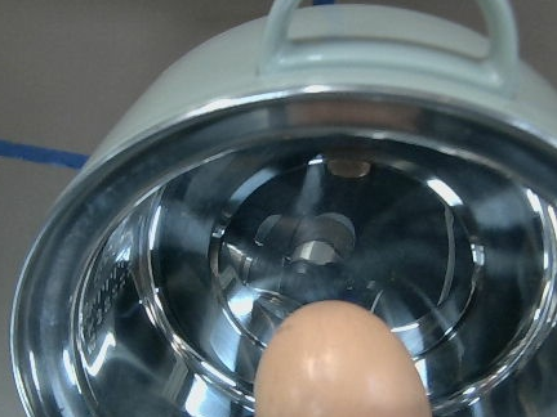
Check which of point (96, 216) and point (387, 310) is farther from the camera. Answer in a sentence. Point (387, 310) is further away.
